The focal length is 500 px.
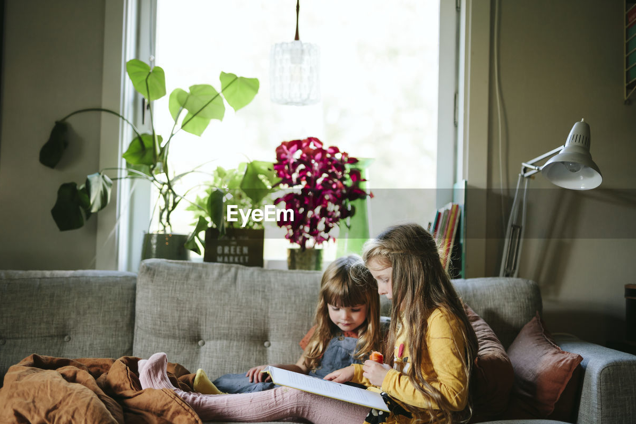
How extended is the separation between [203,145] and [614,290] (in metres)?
1.97

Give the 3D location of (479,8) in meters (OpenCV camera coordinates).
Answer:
(0.73, -0.92, 2.26)

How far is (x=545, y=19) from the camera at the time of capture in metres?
2.27

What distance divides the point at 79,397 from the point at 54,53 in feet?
5.70

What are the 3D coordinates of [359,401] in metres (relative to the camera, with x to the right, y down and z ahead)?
(0.10, 0.45, 1.17)

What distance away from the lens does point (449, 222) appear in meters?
2.11

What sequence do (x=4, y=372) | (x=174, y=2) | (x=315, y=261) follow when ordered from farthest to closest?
(x=174, y=2), (x=315, y=261), (x=4, y=372)

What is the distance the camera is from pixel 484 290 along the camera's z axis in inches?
70.3

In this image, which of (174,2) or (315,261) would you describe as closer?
(315,261)

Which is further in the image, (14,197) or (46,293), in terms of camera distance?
(14,197)

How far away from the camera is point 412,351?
1244mm

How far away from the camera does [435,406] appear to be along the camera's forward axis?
1164 mm

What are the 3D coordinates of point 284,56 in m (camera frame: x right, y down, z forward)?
(-0.14, -0.66, 2.10)

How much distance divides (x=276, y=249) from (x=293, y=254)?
358 mm

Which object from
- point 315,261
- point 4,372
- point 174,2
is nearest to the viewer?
point 4,372

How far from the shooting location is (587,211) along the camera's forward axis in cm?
221

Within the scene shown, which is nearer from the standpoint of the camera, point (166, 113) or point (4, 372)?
point (4, 372)

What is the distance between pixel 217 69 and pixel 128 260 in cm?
101

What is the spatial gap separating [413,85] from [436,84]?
11 cm

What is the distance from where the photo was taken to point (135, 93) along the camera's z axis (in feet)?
7.74

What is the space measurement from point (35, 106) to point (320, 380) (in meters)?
1.83

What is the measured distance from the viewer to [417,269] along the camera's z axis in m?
1.32

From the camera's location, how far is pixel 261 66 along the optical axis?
242 centimetres
